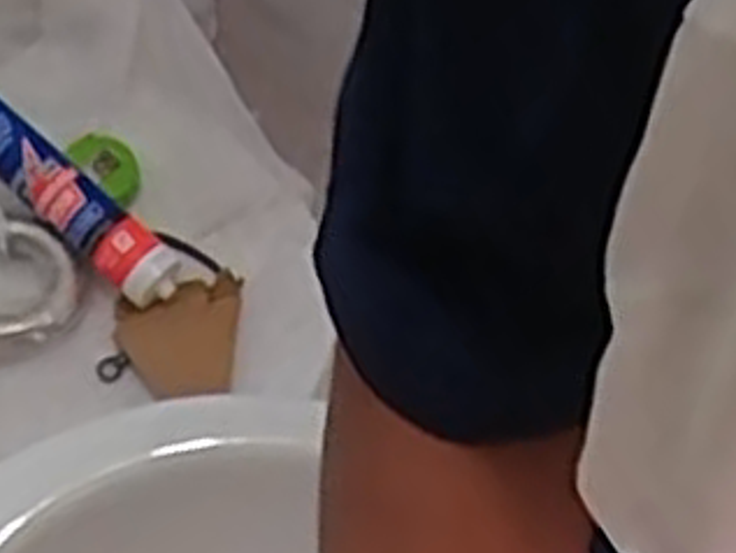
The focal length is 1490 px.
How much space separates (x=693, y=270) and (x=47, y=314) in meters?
0.851

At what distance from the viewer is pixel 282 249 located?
1.148m

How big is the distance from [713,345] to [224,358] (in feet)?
2.730

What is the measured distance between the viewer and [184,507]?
25.38 inches

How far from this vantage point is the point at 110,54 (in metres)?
1.221

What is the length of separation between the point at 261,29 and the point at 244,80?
70 millimetres

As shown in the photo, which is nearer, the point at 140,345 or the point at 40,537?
the point at 40,537

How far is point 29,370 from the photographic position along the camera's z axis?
1096 millimetres

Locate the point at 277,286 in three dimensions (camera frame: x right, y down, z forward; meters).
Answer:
(-0.069, 0.008, 1.138)

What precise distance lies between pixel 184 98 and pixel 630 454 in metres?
0.931

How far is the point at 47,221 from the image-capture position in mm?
1108

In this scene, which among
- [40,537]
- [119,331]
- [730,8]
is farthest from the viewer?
[119,331]

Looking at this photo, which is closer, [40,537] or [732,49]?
[732,49]

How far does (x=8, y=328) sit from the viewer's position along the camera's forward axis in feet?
3.557

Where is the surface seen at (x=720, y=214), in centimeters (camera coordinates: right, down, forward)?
(6.7, -1.2, 29.2)

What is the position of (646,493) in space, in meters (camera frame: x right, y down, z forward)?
(0.066, 0.051, 0.359)

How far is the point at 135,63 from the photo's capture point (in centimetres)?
122.9

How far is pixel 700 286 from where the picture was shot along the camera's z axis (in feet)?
1.005

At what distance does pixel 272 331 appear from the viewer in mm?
1134

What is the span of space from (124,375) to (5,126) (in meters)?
0.207

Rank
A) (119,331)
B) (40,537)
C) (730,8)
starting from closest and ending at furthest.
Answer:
(730,8), (40,537), (119,331)

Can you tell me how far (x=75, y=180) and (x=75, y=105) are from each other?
0.426 ft
